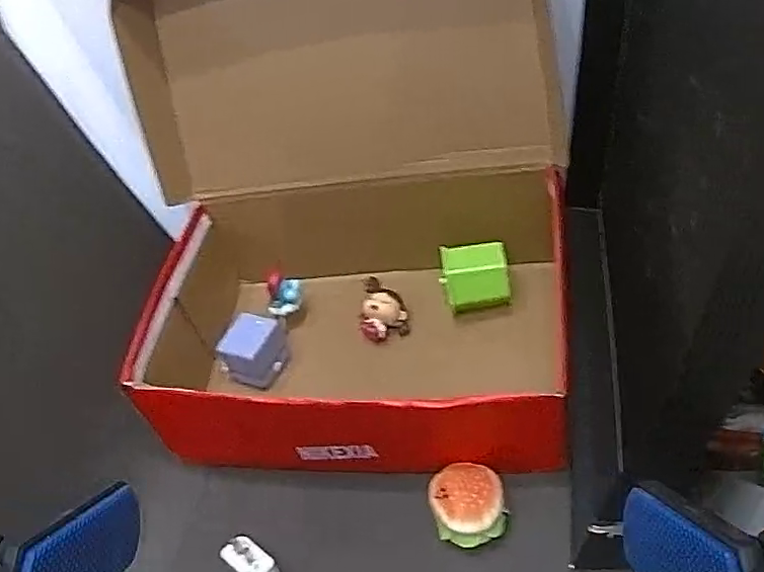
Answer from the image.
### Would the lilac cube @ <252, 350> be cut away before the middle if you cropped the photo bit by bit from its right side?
No.

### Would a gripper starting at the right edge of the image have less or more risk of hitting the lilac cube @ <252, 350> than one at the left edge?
Less.

